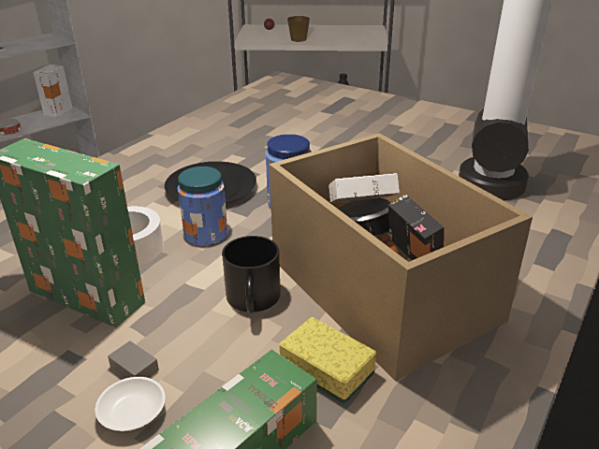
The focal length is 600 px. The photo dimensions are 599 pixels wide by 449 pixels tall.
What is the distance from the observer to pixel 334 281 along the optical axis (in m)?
0.792

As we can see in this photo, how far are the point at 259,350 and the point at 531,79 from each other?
645 mm

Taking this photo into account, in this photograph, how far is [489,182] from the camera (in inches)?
42.79

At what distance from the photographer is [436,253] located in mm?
669

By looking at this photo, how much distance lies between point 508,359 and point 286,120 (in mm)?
844

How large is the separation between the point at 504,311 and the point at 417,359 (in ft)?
0.504

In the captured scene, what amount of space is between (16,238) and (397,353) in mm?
540

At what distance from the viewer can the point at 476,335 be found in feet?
2.601

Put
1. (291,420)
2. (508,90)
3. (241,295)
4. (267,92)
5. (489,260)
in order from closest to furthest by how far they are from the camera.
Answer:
(291,420)
(489,260)
(241,295)
(508,90)
(267,92)

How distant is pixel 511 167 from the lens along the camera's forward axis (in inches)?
42.02

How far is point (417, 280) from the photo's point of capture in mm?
662

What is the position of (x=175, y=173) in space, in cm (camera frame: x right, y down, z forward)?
(-24.2, -9.9, 116.6)

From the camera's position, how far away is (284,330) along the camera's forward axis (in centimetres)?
81.2

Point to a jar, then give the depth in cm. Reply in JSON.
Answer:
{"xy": [202, 206], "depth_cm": 93.7}

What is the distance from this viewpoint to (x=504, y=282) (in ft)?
2.519

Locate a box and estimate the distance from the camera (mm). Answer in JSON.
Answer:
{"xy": [363, 187], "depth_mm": 815}

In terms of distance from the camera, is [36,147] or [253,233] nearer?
[36,147]

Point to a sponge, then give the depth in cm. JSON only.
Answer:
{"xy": [329, 358], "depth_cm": 71.6}

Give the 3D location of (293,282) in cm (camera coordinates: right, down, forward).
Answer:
(-0.9, 8.8, 90.0)

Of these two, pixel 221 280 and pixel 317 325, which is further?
pixel 221 280
